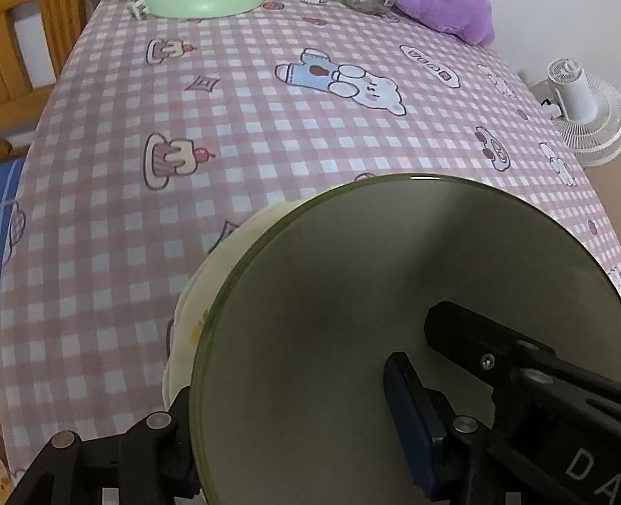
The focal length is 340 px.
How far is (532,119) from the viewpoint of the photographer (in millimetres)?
426

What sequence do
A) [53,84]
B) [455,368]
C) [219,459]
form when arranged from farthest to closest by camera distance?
[53,84] > [455,368] > [219,459]

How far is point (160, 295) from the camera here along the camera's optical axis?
0.180 metres

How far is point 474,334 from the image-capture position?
0.316 ft

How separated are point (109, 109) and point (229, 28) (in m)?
0.180

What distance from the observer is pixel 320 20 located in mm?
374

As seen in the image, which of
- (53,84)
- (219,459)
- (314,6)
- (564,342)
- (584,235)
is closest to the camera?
(219,459)

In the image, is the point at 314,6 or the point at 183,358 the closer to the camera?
the point at 183,358

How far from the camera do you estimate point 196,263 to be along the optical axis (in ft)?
0.636

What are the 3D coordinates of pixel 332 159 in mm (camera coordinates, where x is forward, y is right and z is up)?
(258, 17, 72)

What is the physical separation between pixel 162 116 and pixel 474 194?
9.34 inches

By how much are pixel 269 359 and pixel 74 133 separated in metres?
0.249

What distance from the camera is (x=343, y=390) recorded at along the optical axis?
0.352 ft

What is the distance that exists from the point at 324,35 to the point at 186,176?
0.901 ft

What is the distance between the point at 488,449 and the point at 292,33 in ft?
1.370

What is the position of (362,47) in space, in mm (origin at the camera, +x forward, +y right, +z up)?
(364, 63, 254)

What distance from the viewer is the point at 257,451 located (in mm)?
77

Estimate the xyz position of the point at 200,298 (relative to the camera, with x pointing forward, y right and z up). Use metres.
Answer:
(0.147, -0.050, -0.020)

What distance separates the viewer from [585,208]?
362mm

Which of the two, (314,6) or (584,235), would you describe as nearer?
(584,235)

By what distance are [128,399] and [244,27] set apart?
0.380 meters

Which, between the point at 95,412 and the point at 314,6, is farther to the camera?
the point at 314,6

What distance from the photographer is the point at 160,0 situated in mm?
303
